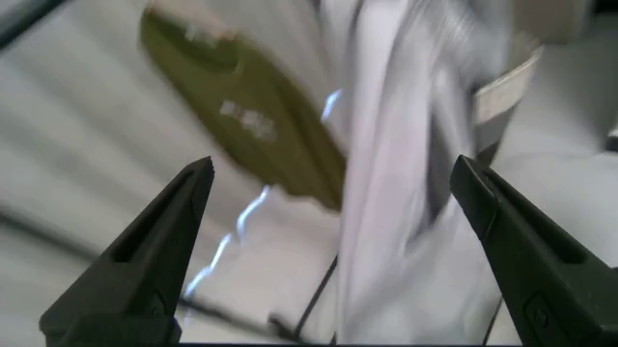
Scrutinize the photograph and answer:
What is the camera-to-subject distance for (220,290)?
1403 mm

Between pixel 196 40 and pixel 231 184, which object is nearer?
pixel 196 40

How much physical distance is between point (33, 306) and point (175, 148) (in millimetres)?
680

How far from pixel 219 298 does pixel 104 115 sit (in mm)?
876

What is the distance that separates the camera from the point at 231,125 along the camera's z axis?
0.678 meters

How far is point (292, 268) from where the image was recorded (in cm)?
131.3

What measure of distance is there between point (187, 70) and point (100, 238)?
0.845 meters

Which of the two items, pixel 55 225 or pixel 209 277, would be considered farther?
pixel 209 277

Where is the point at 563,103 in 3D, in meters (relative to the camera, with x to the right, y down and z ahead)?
(1.017, -0.288, 1.220)

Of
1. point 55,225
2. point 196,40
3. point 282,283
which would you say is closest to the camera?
point 196,40

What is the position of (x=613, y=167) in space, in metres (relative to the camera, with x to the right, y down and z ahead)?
(1.015, -0.029, 1.020)

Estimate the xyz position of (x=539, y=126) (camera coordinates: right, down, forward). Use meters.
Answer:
(0.909, -0.193, 1.205)

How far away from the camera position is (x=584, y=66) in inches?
50.23

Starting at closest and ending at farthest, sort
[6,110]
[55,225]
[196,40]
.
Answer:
[196,40], [6,110], [55,225]

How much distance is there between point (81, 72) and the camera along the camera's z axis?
927mm

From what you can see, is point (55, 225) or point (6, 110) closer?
point (6, 110)

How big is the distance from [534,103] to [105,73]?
1.603 metres

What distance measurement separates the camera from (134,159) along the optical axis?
1.110m

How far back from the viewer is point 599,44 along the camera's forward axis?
1311 millimetres

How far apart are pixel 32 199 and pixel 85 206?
0.469 feet

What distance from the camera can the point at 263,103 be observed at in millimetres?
604

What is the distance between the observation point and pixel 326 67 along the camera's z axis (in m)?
1.669

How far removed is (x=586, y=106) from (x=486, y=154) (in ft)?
1.567
